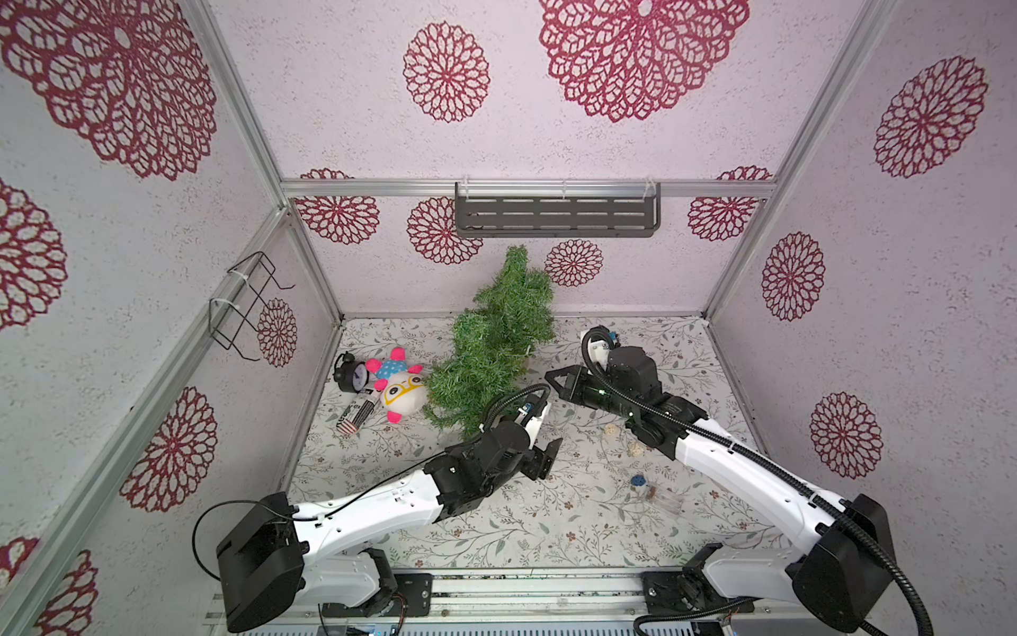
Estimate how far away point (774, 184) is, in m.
0.938
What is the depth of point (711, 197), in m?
0.996
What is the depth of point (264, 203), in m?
0.919
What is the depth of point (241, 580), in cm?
42.7
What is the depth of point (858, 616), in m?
0.407
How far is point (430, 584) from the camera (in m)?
0.764
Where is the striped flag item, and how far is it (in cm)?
(351, 421), 96.5 cm
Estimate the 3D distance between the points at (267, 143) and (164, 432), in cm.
63.5
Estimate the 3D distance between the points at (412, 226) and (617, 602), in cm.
97.9
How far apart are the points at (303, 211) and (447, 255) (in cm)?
37.7
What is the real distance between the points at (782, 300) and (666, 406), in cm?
62.9
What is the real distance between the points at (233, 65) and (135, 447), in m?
0.718
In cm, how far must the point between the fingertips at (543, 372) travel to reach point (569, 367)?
6.6
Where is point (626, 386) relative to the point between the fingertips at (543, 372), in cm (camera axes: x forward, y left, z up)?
-16.8, -11.1, -1.1
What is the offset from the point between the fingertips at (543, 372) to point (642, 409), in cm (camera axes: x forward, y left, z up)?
-16.9, -13.3, -4.6
